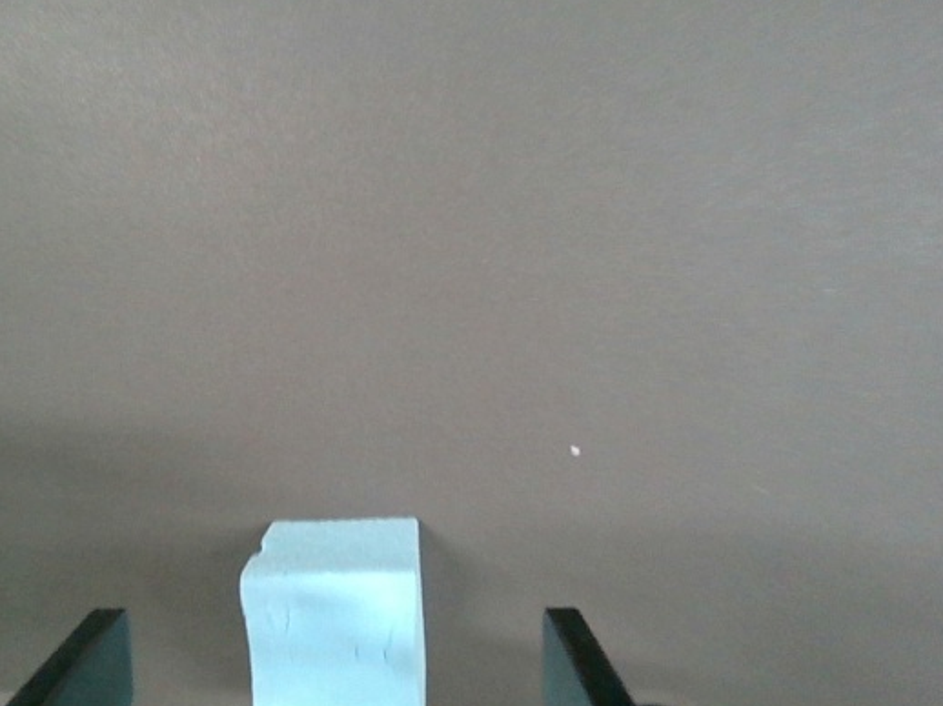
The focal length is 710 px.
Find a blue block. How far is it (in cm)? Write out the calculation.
Position in the image: (337, 637)
Edges: (247, 640), (424, 636)
Size in the image = √((424 − 247)² + (640 − 636)²) = 177 px
Physical size ≈ 5.8 cm
Depth = focal length × physical size ÷ size in the image = 710 × 5.8 ÷ 177 = 23.3 cm
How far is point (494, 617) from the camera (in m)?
0.292
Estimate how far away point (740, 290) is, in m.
0.272
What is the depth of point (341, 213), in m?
0.275
